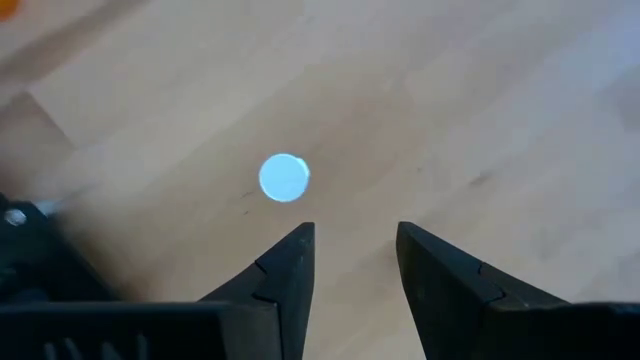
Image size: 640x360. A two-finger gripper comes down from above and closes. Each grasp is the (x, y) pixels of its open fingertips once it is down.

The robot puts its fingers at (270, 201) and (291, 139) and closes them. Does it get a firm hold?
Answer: Yes

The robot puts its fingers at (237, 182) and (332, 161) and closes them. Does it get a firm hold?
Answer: Yes

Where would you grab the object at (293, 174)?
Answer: [[245, 166], [322, 177]]

